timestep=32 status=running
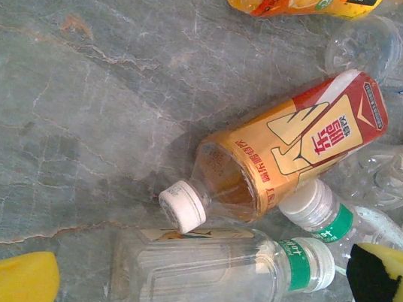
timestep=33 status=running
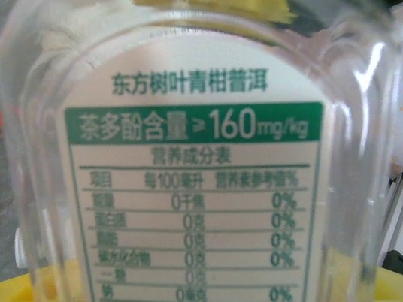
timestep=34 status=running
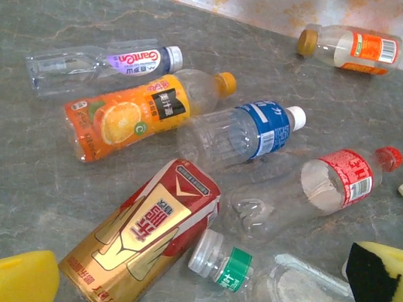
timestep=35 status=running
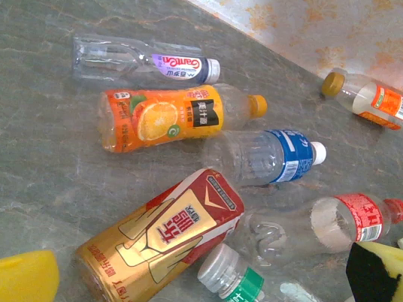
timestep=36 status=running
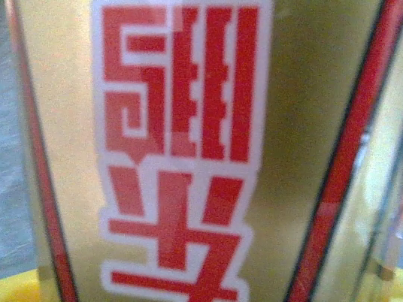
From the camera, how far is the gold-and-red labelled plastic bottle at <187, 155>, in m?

~0.046m.

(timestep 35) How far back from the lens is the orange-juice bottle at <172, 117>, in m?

~0.300m.

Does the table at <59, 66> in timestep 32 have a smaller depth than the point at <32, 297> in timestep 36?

No.

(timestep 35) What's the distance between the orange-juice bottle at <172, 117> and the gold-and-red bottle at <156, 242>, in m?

~0.130m.

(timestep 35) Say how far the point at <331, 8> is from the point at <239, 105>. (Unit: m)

~0.268m.

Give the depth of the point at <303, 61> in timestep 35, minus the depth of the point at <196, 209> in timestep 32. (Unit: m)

0.368m.

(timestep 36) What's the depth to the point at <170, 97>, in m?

~0.045m.

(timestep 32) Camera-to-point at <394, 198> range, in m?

~0.260m.

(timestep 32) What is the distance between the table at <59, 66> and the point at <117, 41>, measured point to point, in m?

~0.043m.

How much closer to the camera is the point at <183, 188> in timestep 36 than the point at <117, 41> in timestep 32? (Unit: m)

0.155m.

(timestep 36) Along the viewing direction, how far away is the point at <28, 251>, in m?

~0.194m.

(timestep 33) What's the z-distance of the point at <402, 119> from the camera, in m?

~0.571m.

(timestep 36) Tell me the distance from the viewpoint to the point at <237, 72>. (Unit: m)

~0.043m.

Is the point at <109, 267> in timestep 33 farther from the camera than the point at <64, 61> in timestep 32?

No.

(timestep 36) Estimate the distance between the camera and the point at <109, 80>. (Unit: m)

~0.045m.

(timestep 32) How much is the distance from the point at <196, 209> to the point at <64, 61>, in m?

~0.126m.

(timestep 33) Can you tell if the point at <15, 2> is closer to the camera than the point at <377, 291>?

No.

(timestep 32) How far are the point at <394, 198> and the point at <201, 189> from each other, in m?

~0.187m.

